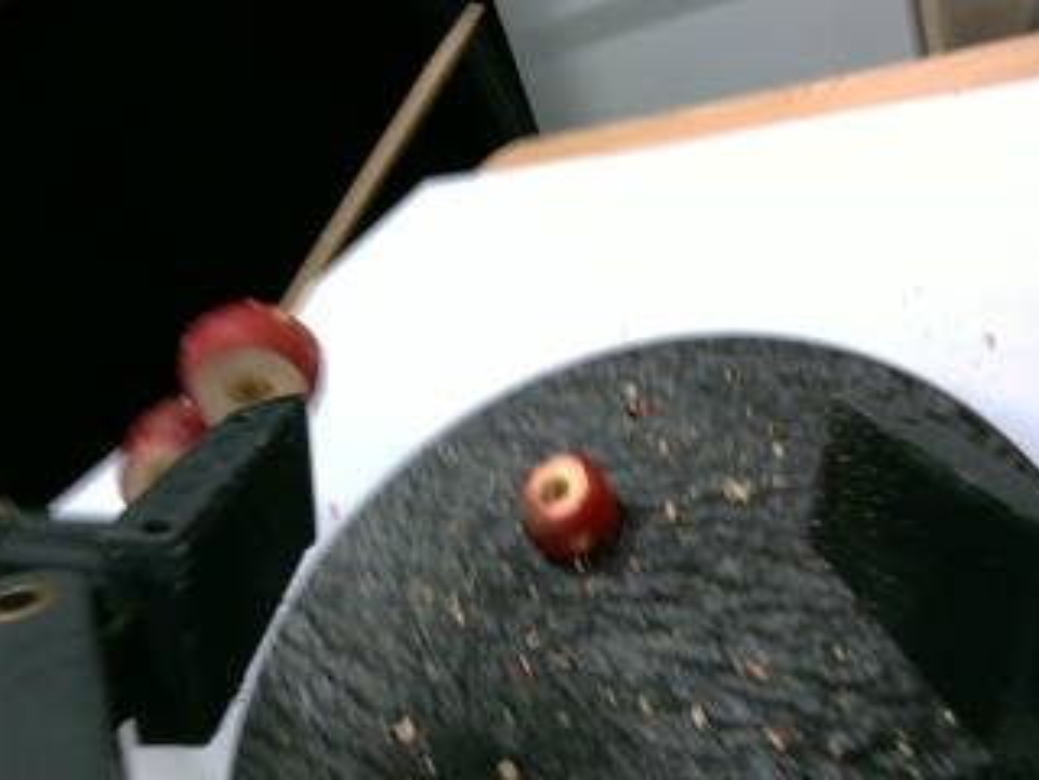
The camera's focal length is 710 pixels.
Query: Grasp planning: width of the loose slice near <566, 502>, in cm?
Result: Close to 3 centimeters.
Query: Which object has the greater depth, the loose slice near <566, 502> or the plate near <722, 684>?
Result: the loose slice
